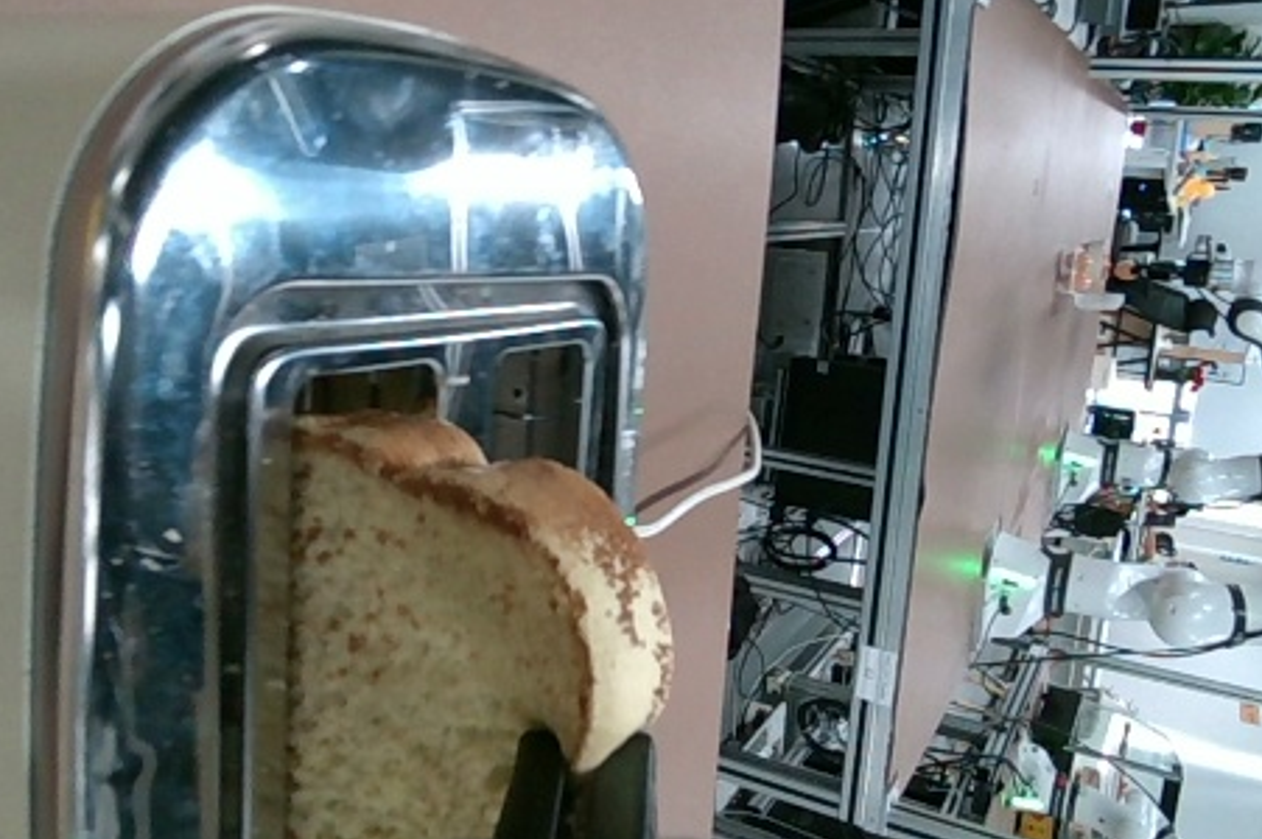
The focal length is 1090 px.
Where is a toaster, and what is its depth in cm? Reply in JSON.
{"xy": [177, 281], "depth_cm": 14.2}
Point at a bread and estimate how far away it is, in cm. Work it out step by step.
Position in the image: (440, 675)
Edges: (256, 661), (670, 661)
Apparent size = 670 − 256 = 414 px
Actual size ≈ 6.4 cm
Depth = focal length × actual size / apparent size = 1090 × 6.4 / 414 = 16.9 cm
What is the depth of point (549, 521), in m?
0.16
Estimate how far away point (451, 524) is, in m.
0.16
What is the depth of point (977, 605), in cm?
202.0
